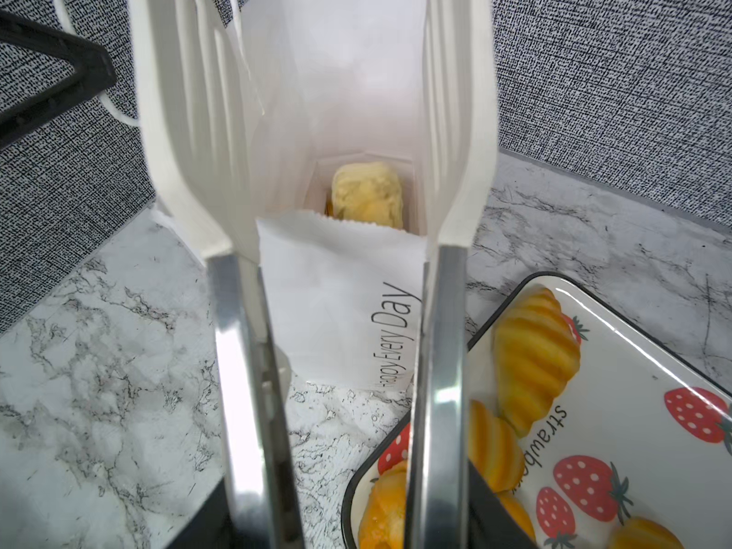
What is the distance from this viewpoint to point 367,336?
0.197m

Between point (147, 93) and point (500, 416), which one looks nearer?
point (147, 93)

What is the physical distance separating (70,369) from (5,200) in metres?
0.226

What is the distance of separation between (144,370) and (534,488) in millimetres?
425

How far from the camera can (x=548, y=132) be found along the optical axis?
1.576 feet

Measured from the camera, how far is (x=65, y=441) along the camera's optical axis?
1.050 feet

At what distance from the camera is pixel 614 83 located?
40.2 centimetres

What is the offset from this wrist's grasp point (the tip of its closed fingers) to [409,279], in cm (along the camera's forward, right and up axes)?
(3.9, 2.3, 4.6)

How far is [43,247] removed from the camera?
1.403 feet

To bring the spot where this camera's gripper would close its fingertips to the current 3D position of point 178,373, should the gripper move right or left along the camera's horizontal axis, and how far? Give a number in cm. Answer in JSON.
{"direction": "left", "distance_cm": 21.2}

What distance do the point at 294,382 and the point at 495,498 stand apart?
0.302m

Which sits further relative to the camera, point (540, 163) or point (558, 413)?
point (540, 163)

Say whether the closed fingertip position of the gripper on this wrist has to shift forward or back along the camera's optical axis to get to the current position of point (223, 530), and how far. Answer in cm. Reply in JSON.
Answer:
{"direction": "back", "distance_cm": 3.7}

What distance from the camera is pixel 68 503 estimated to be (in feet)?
0.970

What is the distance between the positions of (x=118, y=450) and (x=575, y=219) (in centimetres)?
61.3

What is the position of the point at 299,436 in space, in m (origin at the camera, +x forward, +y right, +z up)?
(0.320, -0.069, -0.156)

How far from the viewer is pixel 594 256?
0.409m

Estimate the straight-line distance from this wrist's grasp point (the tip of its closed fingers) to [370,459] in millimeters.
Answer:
232

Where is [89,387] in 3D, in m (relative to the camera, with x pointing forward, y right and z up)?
(0.344, -0.317, -0.121)

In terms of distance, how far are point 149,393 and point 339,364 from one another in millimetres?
243

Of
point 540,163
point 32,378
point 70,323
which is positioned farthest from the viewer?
point 540,163

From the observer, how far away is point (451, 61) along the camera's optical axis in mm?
67

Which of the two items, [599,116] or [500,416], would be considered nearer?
[500,416]

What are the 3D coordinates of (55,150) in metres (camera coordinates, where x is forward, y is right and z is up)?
(0.395, -0.422, 0.158)

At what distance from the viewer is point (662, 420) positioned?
320 mm

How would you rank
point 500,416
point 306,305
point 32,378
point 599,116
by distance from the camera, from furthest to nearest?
point 599,116 → point 32,378 → point 500,416 → point 306,305

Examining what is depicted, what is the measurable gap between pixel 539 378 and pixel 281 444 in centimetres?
30.7
